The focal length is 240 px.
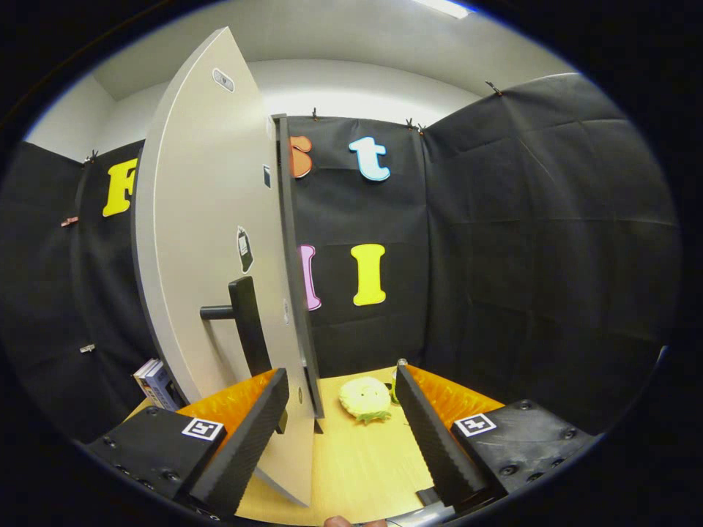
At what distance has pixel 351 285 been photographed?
113.7cm

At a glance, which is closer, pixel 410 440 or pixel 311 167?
pixel 410 440

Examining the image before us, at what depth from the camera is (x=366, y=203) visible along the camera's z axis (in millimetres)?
1127

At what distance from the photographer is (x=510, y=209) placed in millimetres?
784

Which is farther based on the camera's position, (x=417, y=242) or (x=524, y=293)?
(x=417, y=242)

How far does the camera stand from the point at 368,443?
45.8 cm

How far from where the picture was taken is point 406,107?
3.805 feet

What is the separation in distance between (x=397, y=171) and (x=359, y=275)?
64.9 cm

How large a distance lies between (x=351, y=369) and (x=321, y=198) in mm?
1010

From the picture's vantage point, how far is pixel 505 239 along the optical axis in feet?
2.710

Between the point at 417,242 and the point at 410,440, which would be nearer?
the point at 410,440

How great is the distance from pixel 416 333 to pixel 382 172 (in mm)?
1002

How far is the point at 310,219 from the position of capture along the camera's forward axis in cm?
107.1

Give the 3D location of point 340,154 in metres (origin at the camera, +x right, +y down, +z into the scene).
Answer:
(-0.049, -0.625, 1.080)

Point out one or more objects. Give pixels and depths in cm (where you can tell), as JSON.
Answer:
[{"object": "shoe cabinet door", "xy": [208, 242]}, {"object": "yellow plush slipper", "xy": [365, 399], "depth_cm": 57.9}, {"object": "wooden table", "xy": [362, 469]}]

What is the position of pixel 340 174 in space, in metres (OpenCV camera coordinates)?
(-0.047, -0.494, 1.089)

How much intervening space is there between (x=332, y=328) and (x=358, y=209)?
26.35 inches

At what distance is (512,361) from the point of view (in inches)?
29.84
